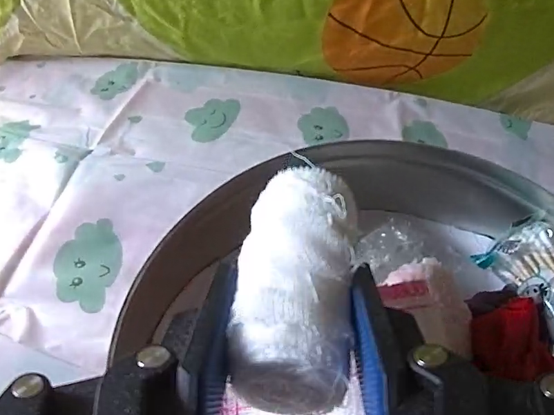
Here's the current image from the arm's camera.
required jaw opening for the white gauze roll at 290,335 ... 2.9 centimeters
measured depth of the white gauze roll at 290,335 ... 8.9 centimeters
